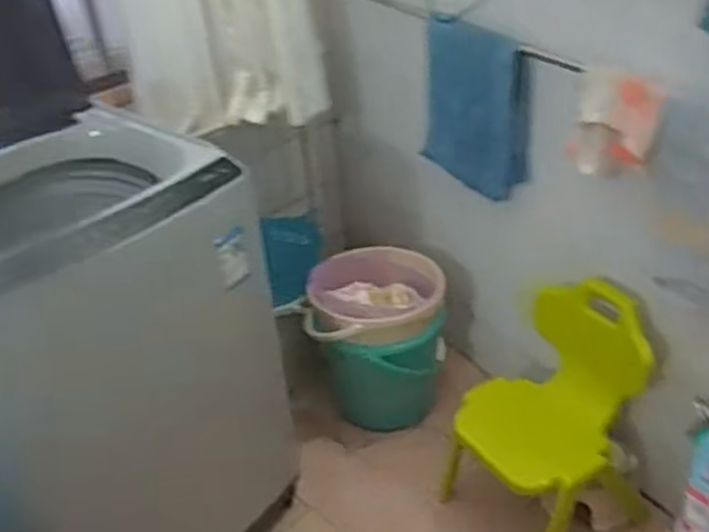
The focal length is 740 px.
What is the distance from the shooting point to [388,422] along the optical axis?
2035 mm

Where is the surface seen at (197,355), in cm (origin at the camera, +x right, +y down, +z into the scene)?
(-32.7, 19.2, 161.3)

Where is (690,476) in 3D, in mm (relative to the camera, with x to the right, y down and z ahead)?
(695, 436, 1443)

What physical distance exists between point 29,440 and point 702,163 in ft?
4.47

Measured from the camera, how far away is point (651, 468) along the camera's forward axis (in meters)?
1.67

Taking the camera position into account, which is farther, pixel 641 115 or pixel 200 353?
pixel 200 353

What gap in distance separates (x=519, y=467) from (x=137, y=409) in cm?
83.9

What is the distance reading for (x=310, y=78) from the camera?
2039 millimetres

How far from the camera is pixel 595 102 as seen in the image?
1391mm

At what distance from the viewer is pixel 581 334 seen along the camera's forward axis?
1.61 meters

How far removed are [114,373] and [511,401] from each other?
0.87 m

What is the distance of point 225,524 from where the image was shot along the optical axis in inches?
64.20

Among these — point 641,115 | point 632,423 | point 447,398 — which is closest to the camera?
point 641,115

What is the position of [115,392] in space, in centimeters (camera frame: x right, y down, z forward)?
(-48.1, 26.2, 156.6)

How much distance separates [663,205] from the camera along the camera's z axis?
1.41 metres

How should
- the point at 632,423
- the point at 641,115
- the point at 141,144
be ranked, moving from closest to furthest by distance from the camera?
the point at 641,115
the point at 141,144
the point at 632,423

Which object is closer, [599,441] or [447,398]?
[599,441]

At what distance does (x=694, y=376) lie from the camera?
1479 millimetres

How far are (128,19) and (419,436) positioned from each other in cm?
123.4

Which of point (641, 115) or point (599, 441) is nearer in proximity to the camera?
point (641, 115)

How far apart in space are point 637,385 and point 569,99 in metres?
0.62

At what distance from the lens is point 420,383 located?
2.03m

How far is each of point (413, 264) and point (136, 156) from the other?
0.77 m
